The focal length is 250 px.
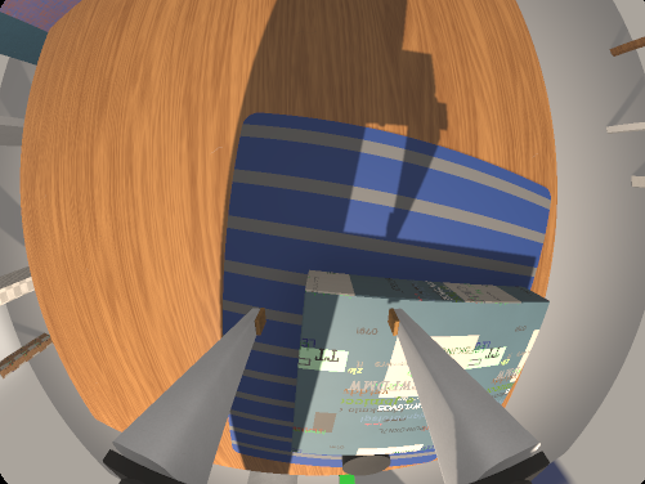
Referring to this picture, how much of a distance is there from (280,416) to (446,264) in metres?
0.224

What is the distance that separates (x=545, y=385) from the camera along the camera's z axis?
4.154ft

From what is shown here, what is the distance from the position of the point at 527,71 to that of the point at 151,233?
395 millimetres

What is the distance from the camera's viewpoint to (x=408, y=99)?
6.32 inches

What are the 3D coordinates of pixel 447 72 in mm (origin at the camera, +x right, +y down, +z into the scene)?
(103, -140, 154)

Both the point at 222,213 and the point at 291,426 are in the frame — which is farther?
the point at 291,426

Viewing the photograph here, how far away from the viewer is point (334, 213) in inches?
6.96

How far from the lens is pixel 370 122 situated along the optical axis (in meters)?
0.165

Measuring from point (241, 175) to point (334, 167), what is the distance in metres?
0.068

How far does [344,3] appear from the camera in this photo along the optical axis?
0.142m

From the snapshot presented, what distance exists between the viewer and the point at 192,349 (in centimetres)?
20.3

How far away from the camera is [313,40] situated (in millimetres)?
151

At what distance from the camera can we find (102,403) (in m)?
0.238

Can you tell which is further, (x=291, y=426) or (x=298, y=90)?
(x=291, y=426)

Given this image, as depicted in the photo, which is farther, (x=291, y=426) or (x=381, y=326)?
(x=291, y=426)

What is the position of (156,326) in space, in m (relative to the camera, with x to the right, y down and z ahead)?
(-0.166, 0.084, 0.200)

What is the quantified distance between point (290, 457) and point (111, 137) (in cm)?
42.0

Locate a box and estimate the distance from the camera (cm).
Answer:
(370, 363), 15.5 cm
